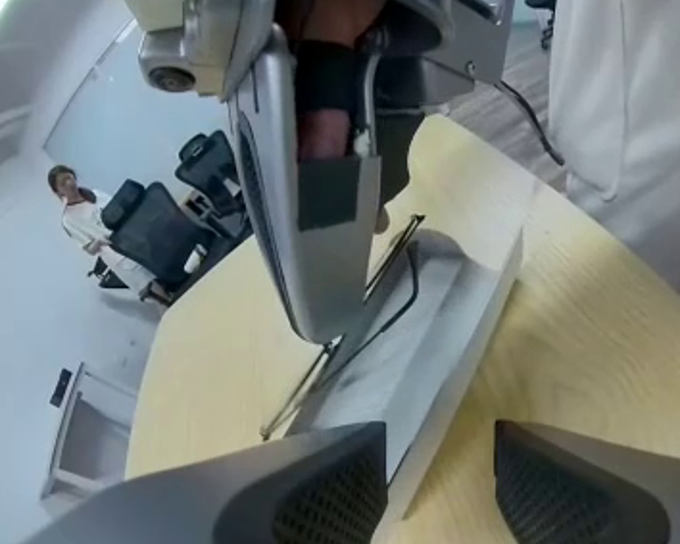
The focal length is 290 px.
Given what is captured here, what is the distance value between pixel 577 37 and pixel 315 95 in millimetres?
204

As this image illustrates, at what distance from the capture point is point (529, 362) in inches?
4.91

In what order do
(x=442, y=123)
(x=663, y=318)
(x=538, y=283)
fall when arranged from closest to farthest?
(x=663, y=318)
(x=538, y=283)
(x=442, y=123)

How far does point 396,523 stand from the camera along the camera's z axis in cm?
12.2

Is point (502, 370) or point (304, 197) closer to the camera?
point (304, 197)

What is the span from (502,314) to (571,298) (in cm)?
4.2

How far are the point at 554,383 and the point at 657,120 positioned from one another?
196mm

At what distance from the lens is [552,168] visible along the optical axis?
110.2cm

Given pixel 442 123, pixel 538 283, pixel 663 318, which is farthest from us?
pixel 442 123

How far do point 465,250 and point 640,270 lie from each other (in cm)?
11.9

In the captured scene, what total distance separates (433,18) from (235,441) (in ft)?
0.998

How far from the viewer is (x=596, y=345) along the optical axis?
4.10 inches

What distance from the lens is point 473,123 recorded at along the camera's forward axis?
1.812 metres

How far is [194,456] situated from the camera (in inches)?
10.36

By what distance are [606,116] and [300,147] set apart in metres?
0.220

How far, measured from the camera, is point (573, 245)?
143 mm

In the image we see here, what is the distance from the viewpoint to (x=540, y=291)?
0.466 ft

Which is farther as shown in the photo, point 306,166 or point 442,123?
point 442,123

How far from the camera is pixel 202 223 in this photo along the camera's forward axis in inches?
86.85

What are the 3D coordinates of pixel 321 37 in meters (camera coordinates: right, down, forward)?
(-0.012, -0.081, 0.091)

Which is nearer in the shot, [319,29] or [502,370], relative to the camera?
[319,29]

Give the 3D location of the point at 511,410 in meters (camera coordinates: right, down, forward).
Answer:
(0.081, 0.070, 0.117)

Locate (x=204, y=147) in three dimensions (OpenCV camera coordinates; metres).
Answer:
(-1.277, -1.112, 2.650)
